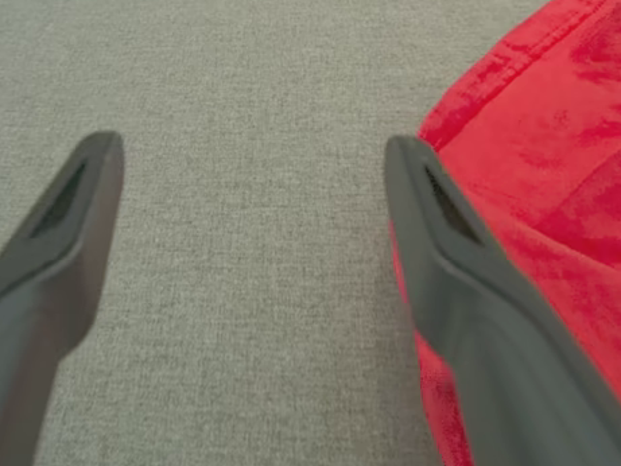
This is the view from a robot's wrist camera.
Input: Distance of the spot at [534, 42] from camera < 0.2 m? (yes/no)
Output: No.
Input: How far is the spot at [367, 326] from where the picture was taken?
Output: Approximately 0.223 m.
Input: What's the camera depth reading for the spot at [411, 80]?
Output: Approximately 0.312 m.
Input: The spot at [592, 442] or the spot at [587, 160]: which one is farther away from the camera?
Output: The spot at [587, 160].
